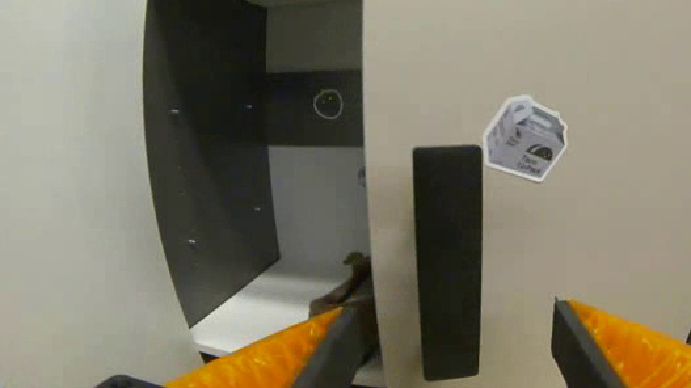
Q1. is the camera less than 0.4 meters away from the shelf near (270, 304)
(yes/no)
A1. No.

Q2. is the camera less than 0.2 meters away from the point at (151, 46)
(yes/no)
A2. No.

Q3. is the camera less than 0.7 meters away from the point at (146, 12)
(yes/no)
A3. Yes.

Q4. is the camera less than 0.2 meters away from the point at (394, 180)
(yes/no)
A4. No.

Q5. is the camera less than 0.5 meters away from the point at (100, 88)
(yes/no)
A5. Yes.

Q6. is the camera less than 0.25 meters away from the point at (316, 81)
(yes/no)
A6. No.

